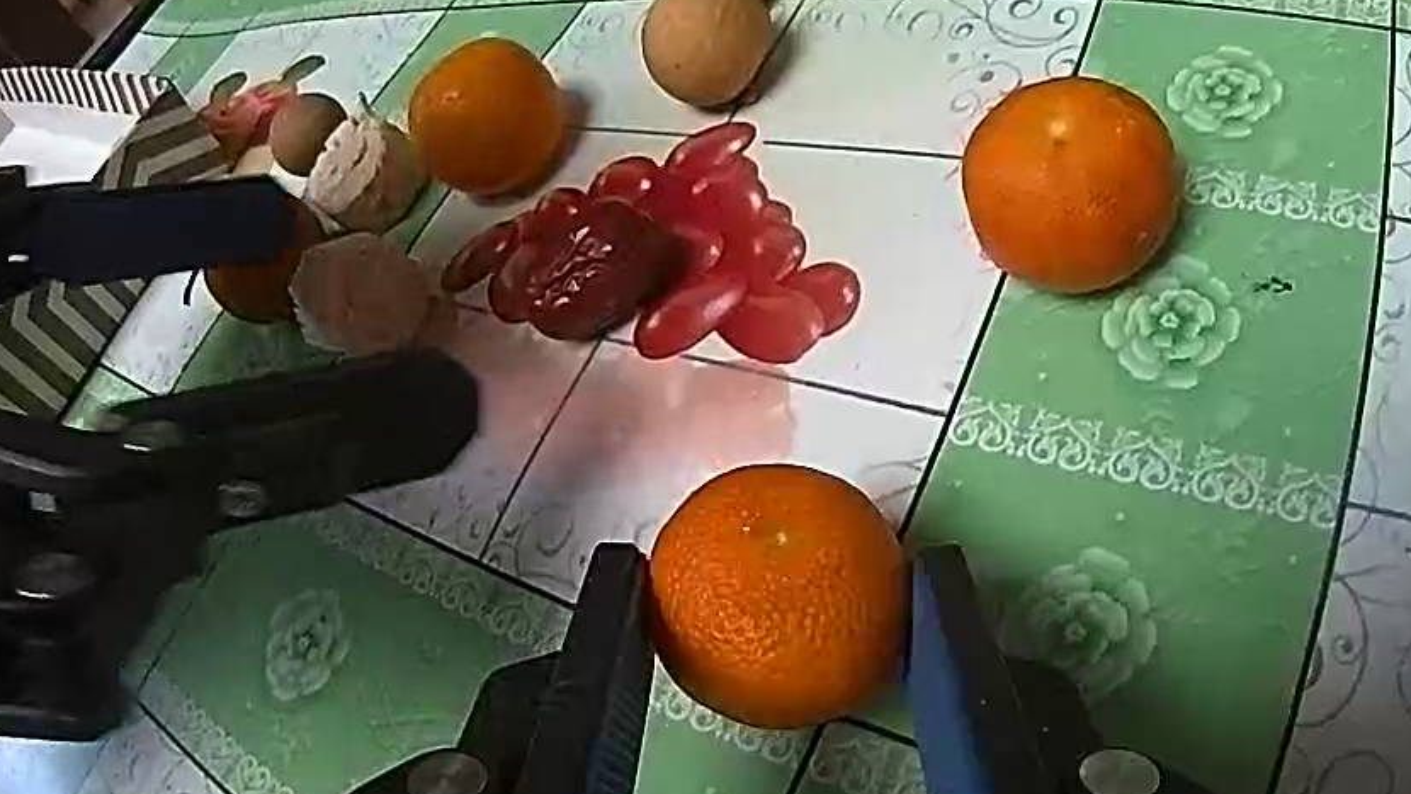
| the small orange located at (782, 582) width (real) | 3 cm. |
